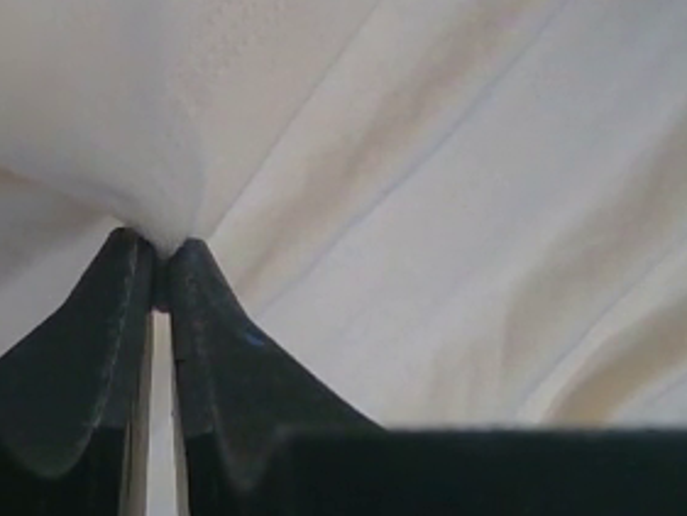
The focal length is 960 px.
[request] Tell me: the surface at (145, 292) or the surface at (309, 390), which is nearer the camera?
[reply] the surface at (309, 390)
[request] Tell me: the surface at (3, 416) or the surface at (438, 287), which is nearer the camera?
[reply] the surface at (3, 416)
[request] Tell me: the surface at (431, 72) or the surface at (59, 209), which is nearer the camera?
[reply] the surface at (59, 209)
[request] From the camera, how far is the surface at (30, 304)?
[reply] 6.8 inches
